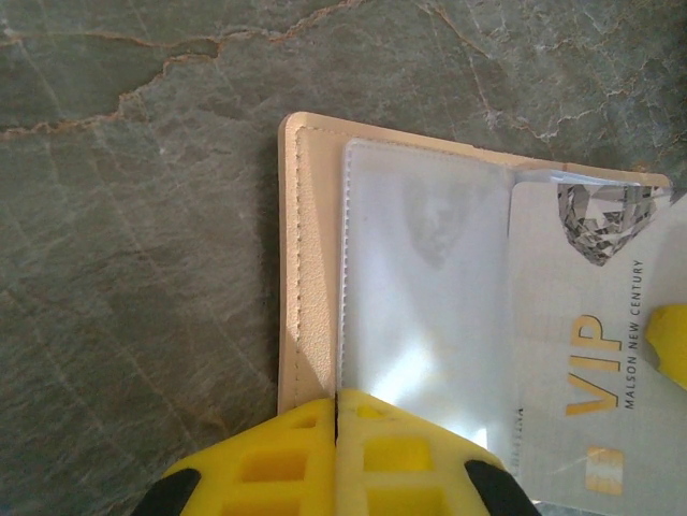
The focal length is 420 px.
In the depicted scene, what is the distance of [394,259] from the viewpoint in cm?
10.2

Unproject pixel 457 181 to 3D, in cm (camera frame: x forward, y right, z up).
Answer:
(11.2, 3.2, 2.1)

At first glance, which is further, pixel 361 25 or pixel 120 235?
pixel 361 25

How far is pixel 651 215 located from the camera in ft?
0.35

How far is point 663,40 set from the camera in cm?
18.5

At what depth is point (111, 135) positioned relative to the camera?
8.2 cm

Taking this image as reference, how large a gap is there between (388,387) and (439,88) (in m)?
0.09

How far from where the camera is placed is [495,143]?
0.13 metres

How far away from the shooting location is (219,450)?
6.7 centimetres

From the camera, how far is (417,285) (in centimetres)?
10.5

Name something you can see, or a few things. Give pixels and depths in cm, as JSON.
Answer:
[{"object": "credit card", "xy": [585, 356], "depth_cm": 11.2}]

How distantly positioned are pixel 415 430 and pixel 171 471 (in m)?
0.04

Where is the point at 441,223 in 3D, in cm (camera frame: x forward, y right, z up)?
(10.9, 2.7, 0.9)

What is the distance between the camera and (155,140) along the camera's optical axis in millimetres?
85

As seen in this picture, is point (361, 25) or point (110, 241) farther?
point (361, 25)

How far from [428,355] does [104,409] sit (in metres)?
0.07

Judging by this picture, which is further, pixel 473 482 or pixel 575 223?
pixel 575 223

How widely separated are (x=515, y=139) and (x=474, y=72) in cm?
2.5
